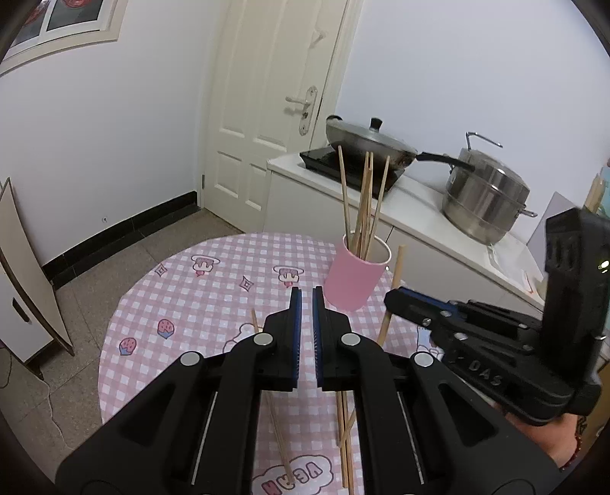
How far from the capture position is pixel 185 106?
48.61 inches

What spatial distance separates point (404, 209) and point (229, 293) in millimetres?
498

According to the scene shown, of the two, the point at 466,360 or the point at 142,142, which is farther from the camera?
the point at 142,142

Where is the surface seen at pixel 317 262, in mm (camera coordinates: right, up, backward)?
(19, -54, -451)

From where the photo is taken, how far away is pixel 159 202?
1451 mm

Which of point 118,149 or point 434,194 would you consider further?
point 118,149

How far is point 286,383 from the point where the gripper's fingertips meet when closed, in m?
0.066

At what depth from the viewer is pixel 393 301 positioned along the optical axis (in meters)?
0.156

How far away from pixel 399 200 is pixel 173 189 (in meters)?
1.525

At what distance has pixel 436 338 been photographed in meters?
0.110

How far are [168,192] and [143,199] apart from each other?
20.8 centimetres

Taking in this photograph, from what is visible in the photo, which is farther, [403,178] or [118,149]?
[118,149]

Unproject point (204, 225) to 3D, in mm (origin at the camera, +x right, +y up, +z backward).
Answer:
(-728, 63, -1572)

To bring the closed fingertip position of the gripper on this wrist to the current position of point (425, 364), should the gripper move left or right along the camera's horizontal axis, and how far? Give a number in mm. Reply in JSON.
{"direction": "right", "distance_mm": 39}

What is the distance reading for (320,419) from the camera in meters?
0.216

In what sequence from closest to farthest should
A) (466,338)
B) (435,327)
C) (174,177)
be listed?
(466,338) < (435,327) < (174,177)

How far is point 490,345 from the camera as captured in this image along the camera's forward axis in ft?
0.279

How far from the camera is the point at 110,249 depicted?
1.131 m

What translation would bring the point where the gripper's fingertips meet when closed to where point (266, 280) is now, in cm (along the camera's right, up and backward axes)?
(-6.8, -4.1, -25.9)

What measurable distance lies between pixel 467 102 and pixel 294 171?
74.8cm

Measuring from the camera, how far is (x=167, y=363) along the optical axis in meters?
0.225

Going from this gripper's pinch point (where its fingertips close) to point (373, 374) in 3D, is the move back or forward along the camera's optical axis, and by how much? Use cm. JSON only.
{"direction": "back", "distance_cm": 7.0}

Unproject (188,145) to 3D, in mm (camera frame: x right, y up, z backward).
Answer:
(-832, 631, -1433)

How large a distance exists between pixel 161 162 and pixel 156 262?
2.165 feet

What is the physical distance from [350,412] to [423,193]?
77.3 centimetres

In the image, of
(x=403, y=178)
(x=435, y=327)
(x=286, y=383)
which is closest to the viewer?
(x=286, y=383)

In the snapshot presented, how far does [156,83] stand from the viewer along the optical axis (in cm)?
96.8
